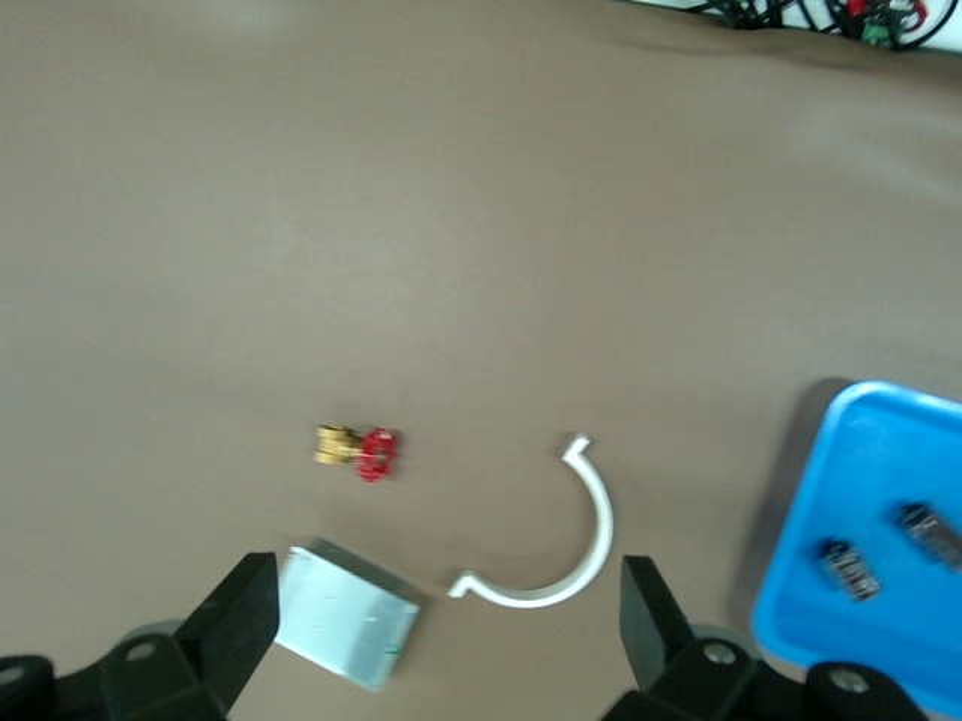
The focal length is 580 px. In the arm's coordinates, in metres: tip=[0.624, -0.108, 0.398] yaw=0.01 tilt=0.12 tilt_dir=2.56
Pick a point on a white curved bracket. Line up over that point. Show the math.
White curved bracket: pixel (559, 592)
Spot straight below the gripper: (517, 421)
Gap right in the image ≈ 0.037 m
Gap up in the image ≈ -0.161 m
Image right, in the arm's axes = (cos(yaw), sin(yaw)) = (cos(0.01), sin(0.01)) = (1.000, 0.010)
Image up, in the arm's axes = (-sin(yaw), cos(yaw)) = (-0.010, 1.000)
Move = gap right × image right + gap up × image up = 0.037 × (1.000, 0.010) + (-0.161) × (-0.010, 1.000) = (0.039, -0.161) m
Target = tip + move = (0.624, -0.108) + (0.039, -0.161) = (0.663, -0.269) m
Distance to move = √(0.039² + (-0.161)²) = 0.166 m
Already lined up (within 0.02 m)? 0.166 ≥ 0.02, so no
